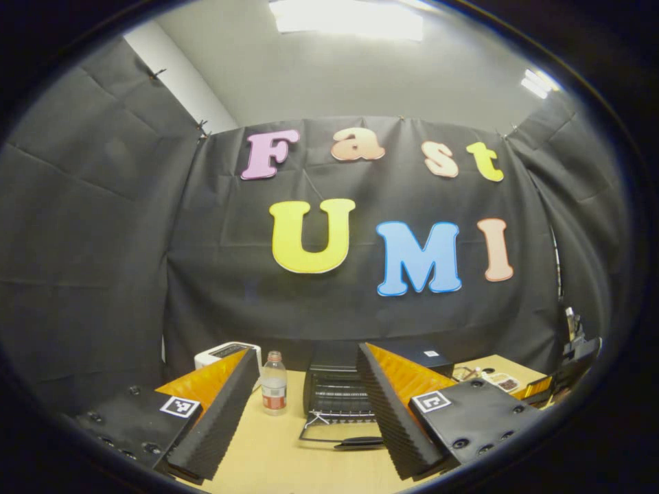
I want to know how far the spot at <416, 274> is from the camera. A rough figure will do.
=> 32in
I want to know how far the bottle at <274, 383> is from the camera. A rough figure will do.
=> 17in
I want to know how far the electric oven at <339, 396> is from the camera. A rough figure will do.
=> 19in
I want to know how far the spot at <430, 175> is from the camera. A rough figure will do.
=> 39in
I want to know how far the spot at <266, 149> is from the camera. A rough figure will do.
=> 44in
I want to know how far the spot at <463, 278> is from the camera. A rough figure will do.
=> 32in
